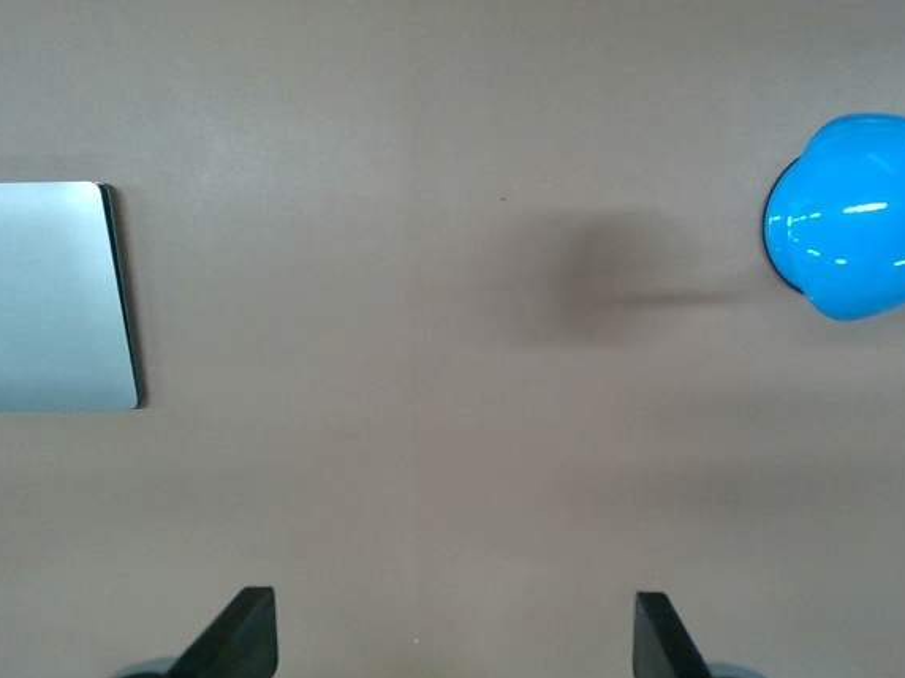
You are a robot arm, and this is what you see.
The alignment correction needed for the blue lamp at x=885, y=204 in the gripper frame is 21.2 centimetres right and 13.3 centimetres up.
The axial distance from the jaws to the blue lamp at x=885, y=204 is 16.5 centimetres.
